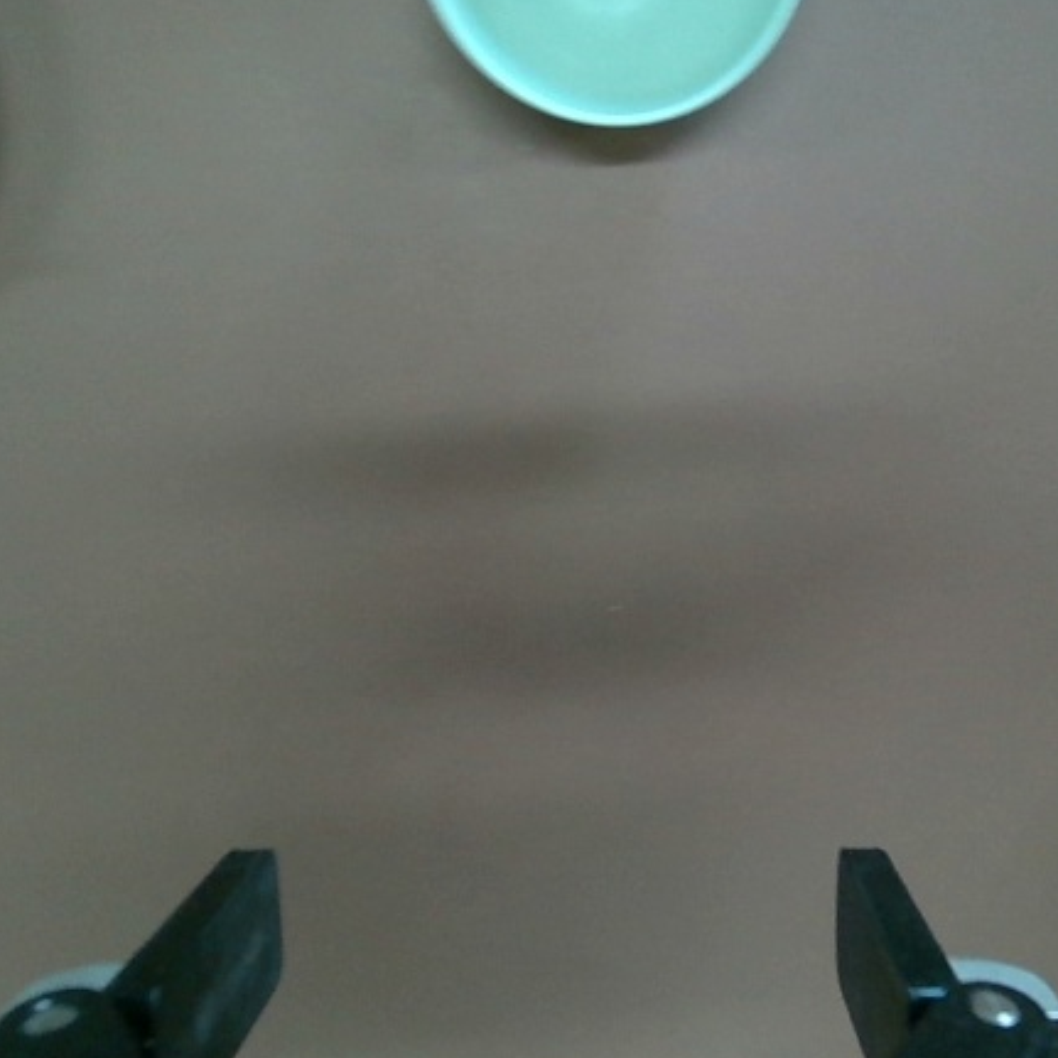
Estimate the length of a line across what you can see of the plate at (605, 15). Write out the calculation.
Actual span ~ 12.6 cm
Edges: (440, 18), (791, 18)
Apparent span = 791 - 440 = 351 px
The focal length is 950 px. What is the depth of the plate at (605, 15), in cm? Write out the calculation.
Depth = focal length * actual span / apparent span = 950 * 12.6 / 351 = 34.1 cm
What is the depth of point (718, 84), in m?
0.350
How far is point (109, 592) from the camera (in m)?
0.413
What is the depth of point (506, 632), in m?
0.431
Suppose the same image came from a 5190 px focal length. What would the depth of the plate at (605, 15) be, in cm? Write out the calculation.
Depth = focal length * actual span / apparent span = 5190 * 12.6 / 351 = 186.3 cm
